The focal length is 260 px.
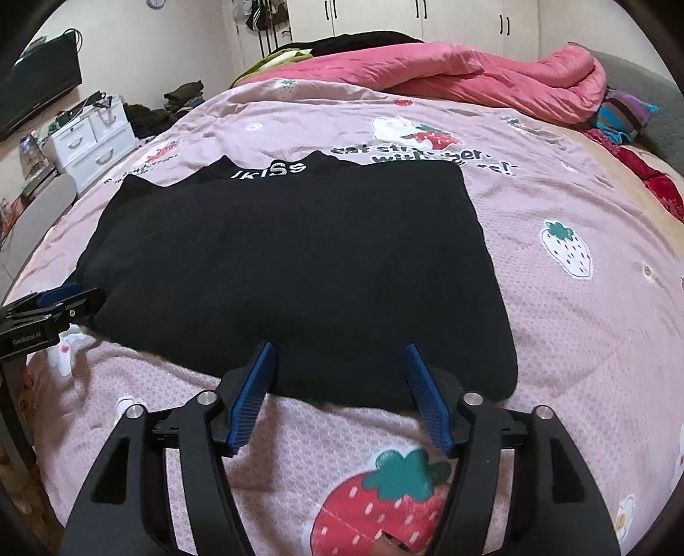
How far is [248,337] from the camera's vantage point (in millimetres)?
132

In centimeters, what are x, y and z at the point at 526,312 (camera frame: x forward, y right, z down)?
(13.5, 11.8, 2.0)

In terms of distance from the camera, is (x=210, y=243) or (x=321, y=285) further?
(x=210, y=243)

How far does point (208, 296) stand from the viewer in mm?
149

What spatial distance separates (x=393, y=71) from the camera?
1.835ft

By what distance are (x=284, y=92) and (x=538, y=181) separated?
0.58 metres

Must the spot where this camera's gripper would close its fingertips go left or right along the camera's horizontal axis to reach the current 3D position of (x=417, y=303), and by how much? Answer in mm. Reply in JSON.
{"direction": "right", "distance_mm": 40}

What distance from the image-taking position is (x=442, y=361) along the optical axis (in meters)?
0.11

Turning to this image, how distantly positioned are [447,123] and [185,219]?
0.45 metres

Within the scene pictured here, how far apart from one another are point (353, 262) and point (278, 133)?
0.36m

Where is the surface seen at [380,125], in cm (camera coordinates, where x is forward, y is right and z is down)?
(38.8, 6.9, -26.6)

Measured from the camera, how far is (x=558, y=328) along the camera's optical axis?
123 millimetres

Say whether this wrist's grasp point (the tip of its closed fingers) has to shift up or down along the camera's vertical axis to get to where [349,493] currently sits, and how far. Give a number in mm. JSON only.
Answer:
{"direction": "down", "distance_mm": 53}

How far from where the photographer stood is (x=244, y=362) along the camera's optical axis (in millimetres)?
125

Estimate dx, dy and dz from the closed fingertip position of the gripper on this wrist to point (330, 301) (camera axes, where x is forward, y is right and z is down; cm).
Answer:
(0.9, -0.6, -2.6)

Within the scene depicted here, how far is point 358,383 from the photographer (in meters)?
0.11

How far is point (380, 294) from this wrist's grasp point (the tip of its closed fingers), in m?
0.04

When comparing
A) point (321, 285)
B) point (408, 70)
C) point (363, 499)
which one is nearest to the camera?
point (363, 499)

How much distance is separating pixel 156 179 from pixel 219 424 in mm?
434

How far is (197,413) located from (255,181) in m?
0.24

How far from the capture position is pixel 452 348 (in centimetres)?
11.6

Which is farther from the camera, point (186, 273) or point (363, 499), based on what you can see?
point (186, 273)

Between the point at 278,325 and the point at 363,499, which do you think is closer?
the point at 363,499

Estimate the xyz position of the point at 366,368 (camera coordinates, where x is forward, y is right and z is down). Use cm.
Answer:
(11.8, 1.2, 4.1)

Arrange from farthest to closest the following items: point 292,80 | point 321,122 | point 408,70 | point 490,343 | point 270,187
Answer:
point 408,70, point 292,80, point 321,122, point 270,187, point 490,343

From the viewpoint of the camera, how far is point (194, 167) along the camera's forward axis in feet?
1.08

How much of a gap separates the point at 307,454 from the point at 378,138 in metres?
0.38
